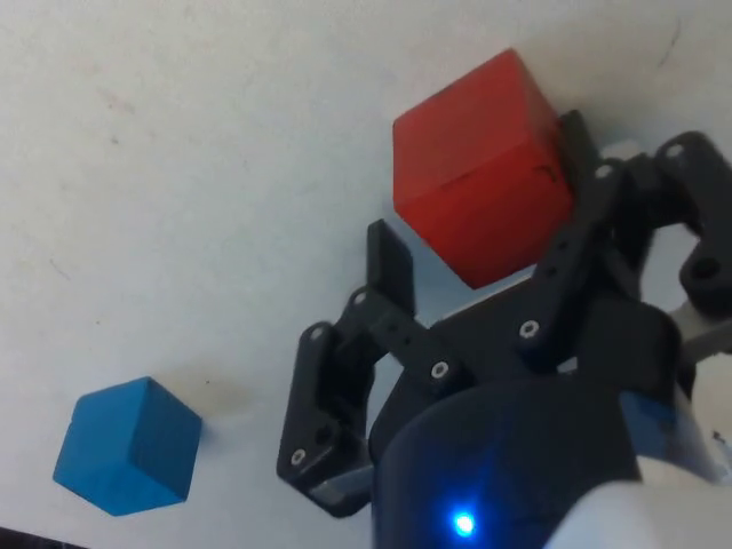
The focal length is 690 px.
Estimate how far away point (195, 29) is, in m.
0.23
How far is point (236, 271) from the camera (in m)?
0.31
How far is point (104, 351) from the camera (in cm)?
35.7
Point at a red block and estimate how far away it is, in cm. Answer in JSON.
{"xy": [480, 184], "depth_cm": 20.9}
